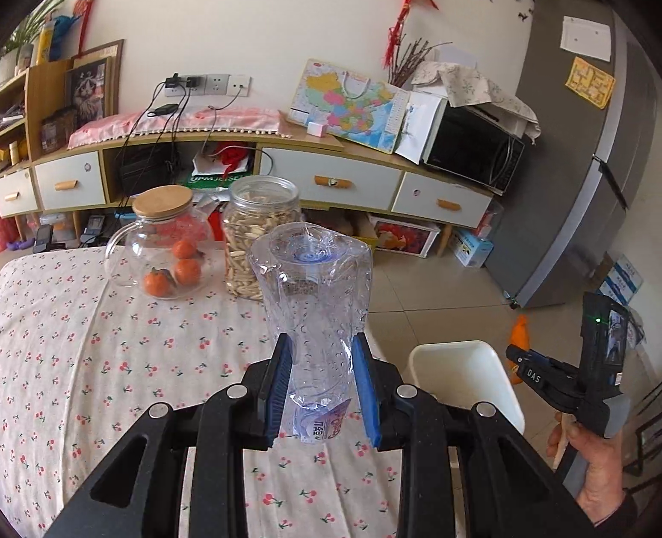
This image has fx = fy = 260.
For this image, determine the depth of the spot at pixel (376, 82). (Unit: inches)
32.3 in

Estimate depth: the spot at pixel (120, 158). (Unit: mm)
614 mm

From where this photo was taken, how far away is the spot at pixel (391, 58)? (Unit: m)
0.754 m

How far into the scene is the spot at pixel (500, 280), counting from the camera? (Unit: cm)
112.9 cm

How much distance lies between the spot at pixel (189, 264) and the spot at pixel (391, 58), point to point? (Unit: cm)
100.4 cm

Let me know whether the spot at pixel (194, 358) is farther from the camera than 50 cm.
nope

